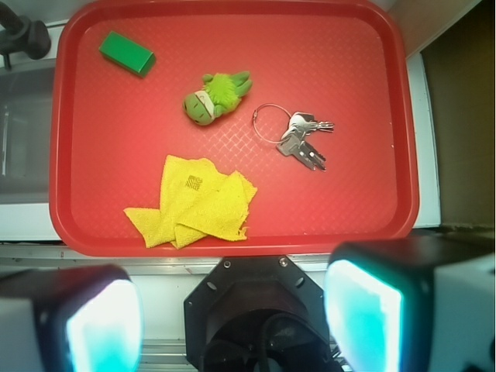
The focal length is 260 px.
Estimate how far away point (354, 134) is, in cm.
28.4
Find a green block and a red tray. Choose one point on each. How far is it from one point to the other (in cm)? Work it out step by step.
Green block: at (125, 53), depth ≈ 27.8 cm
Red tray: at (233, 244), depth ≈ 26.3 cm
Offset across the image ≈ 24.2 cm
Depth offset = 27.8 − 26.3 = 1.5 cm
Total distance = √(offset across the image² + depth offset²) = √(24.2² + 1.5²) = 24.2 cm
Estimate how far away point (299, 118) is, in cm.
28.1
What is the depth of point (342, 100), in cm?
28.7
